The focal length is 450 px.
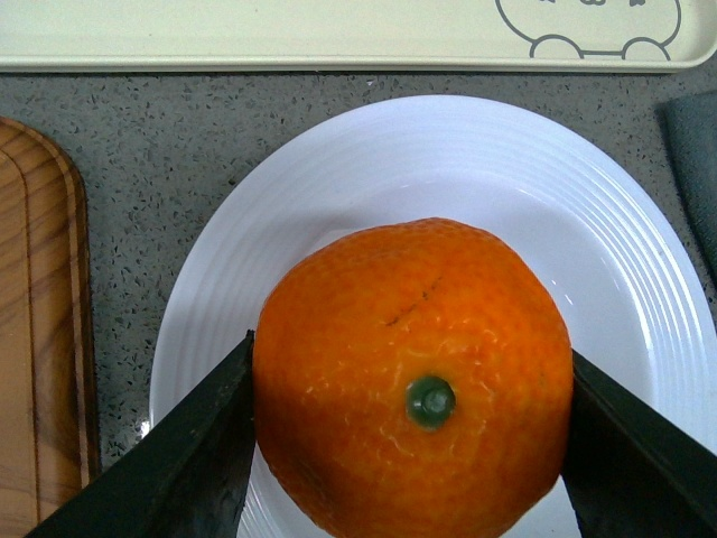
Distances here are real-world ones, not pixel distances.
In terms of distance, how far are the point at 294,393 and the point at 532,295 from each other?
48 mm

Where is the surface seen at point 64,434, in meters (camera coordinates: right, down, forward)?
(-0.097, 0.053, 0.147)

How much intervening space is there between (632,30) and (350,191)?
196 millimetres

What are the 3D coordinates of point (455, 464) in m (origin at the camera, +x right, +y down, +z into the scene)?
(0.016, 0.031, 0.072)

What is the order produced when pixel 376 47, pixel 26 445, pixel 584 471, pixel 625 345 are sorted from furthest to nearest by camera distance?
1. pixel 376 47
2. pixel 625 345
3. pixel 26 445
4. pixel 584 471

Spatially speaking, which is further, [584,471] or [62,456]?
[62,456]

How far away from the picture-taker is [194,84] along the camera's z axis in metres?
0.184

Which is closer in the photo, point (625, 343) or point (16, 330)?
point (16, 330)

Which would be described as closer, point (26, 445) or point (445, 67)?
point (26, 445)

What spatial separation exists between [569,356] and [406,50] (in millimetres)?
171

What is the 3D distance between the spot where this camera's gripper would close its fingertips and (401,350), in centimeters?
2.9

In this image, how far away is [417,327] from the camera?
0.074 m

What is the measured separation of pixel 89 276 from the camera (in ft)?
0.534

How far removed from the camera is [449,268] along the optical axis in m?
0.080

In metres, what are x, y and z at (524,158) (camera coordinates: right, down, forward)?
(0.066, -0.046, 0.177)

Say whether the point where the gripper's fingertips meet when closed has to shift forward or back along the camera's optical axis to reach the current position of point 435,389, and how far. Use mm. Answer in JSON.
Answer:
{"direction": "back", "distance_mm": 29}

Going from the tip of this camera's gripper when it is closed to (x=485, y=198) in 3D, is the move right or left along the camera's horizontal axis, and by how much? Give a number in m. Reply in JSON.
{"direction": "right", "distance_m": 0.041}

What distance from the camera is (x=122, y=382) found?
161mm

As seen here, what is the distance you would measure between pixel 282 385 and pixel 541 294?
5.3 cm

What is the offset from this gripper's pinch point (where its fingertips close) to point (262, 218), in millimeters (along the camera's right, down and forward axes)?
(-42, -38, 49)

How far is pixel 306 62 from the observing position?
187 mm

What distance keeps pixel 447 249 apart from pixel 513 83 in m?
0.171

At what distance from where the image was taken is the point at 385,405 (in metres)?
0.073

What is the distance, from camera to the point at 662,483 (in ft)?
0.219

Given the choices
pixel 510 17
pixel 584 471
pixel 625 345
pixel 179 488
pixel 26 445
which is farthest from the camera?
pixel 510 17

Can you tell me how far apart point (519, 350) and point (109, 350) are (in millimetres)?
146

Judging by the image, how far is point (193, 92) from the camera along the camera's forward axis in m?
0.183
